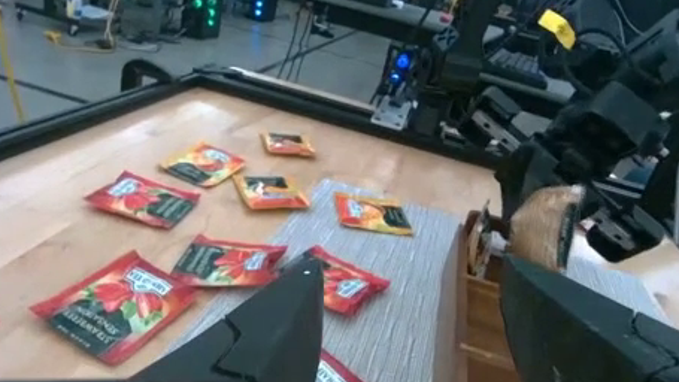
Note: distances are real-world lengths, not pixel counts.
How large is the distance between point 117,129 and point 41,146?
0.089m

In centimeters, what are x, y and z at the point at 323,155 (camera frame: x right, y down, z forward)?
(-2.0, -4.4, 61.0)

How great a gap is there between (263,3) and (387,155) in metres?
4.154

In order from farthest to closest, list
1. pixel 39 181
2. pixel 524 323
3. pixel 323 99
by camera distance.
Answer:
pixel 323 99 > pixel 39 181 > pixel 524 323

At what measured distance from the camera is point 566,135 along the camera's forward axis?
37.4cm

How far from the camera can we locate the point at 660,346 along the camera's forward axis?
6.2 cm

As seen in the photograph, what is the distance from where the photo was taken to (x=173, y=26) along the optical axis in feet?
12.559

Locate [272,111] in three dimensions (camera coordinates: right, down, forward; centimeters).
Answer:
(-9.9, -12.0, 72.8)

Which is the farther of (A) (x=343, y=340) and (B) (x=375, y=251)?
(B) (x=375, y=251)

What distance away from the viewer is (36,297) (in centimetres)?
30.5

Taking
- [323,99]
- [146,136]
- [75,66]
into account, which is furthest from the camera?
[75,66]

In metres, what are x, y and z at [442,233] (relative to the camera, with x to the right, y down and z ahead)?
(0.106, 0.043, 0.492)

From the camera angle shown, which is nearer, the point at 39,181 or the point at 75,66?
the point at 39,181

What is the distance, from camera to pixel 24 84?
2.575 metres

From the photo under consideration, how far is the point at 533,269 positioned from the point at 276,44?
4.337 m

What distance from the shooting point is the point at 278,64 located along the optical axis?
140.97 inches

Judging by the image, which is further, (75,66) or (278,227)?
(75,66)

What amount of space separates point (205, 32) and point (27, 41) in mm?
1192

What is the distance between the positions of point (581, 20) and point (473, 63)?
254 mm

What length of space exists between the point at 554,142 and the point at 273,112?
444 millimetres

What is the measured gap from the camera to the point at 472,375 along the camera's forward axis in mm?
287

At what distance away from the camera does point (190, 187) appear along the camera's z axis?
466 millimetres

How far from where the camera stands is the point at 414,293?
0.389m
